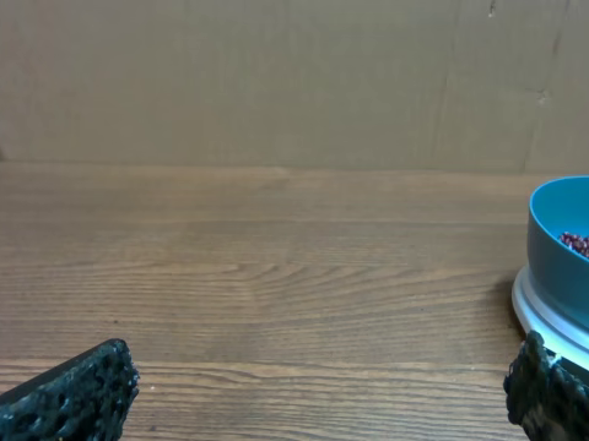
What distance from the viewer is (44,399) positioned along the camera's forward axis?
7.1 centimetres

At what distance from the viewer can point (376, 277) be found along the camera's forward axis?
0.38 m

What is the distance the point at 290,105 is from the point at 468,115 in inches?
10.23

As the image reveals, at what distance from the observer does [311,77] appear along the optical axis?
55.6cm

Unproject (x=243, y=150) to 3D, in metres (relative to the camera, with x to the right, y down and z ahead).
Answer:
(-0.076, -0.107, 0.616)

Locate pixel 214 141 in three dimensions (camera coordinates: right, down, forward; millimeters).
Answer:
(-119, -119, 613)

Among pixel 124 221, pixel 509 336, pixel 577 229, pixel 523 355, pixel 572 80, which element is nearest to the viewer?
pixel 523 355

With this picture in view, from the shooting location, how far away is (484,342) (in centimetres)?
30.4

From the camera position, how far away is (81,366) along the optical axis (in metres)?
0.08

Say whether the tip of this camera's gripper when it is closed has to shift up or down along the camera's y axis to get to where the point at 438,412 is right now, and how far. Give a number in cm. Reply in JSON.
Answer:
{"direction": "down", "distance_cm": 9.4}

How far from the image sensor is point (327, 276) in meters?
0.38

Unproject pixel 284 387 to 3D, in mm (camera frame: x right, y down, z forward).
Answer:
(-7, 116, 278)

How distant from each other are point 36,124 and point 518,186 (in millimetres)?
714

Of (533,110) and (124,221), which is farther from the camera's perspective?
(533,110)

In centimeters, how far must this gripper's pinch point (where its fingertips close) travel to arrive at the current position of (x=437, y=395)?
21.3

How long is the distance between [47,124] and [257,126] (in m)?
0.31

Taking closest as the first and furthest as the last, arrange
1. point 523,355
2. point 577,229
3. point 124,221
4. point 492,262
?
point 523,355, point 577,229, point 492,262, point 124,221

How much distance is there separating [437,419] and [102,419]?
229 mm

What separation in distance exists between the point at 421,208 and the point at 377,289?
0.17 meters

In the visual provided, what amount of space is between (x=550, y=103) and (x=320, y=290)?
0.45 m

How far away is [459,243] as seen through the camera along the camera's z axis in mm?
425

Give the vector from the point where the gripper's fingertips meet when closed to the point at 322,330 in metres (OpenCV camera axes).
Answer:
(0.015, 0.055, 0.228)

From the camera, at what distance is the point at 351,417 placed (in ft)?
0.84

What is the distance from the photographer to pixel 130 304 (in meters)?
0.36

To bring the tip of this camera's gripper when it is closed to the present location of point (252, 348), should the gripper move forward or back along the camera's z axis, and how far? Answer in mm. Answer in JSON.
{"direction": "forward", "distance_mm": 214}

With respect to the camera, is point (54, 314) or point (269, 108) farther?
point (269, 108)

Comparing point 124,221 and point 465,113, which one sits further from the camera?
point 465,113
